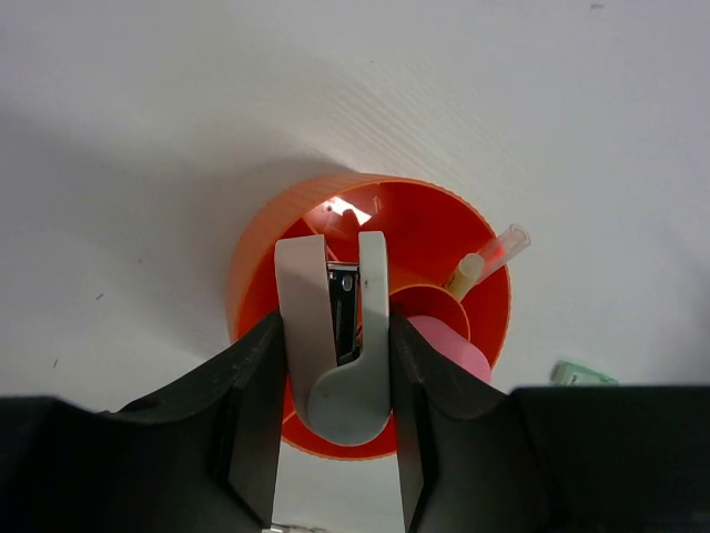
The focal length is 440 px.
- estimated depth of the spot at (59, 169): 22.6 centimetres.
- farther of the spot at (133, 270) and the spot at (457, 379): The spot at (133, 270).
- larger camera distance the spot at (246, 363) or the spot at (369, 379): The spot at (369, 379).
